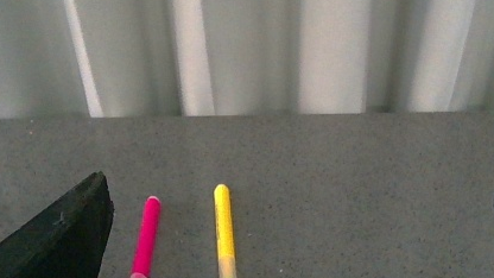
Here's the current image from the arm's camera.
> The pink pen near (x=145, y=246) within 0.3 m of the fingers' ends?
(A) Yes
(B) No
B
